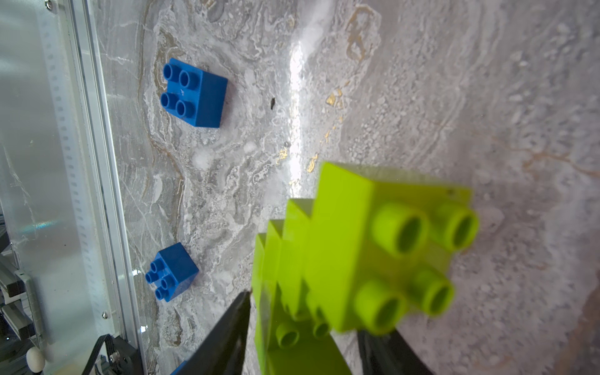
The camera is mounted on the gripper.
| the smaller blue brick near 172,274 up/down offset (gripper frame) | down 5 cm |
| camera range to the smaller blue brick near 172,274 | 17 cm |
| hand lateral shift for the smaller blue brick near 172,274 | left 11 cm |
